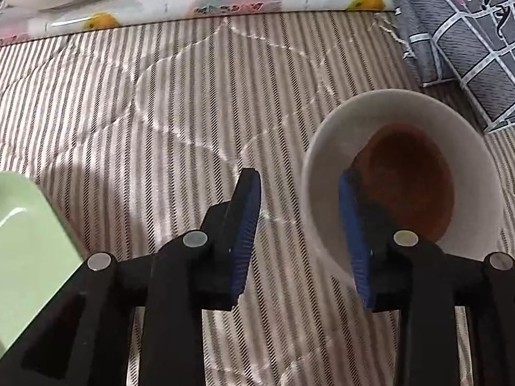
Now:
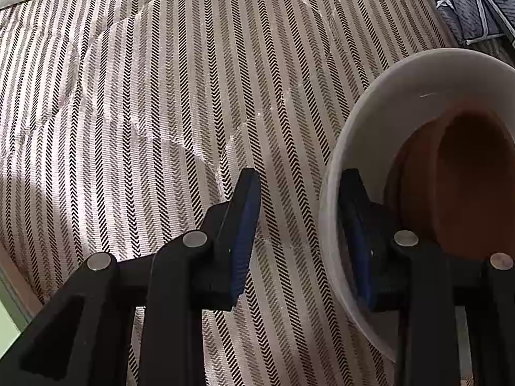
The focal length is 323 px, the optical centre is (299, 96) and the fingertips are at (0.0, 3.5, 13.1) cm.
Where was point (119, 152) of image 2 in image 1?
[164, 153]
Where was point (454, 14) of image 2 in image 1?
[416, 63]
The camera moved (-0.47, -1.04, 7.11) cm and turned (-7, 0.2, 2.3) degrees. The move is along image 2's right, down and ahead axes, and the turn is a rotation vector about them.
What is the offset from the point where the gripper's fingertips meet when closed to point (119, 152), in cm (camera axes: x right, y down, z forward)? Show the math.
Same point in image 1: (164, 153)
Lens distortion: too large to triangulate
Estimated depth ~ 13.8 cm
Right of the camera ~ -8.8 cm
Down from the camera ~ 2.7 cm
From the fingertips = (right, down, depth) - fingertips = (-8.8, 2.7, 13.8) - (0.0, 3.5, 13.1) = (-8.8, -0.8, 0.7) cm
If I closed now, would that point be between the fingertips? no
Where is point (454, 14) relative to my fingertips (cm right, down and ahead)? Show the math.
Same point in image 1: (416, 63)
Lens distortion: too large to triangulate
Estimated depth ~ 20.0 cm
Right of the camera ~ 10.7 cm
Down from the camera ~ -5.7 cm
From the fingertips = (right, down, depth) - fingertips = (10.7, -5.7, 20.0) - (0.0, 3.5, 13.1) = (10.7, -9.2, 6.9) cm
If I closed now, would that point be between the fingertips? no
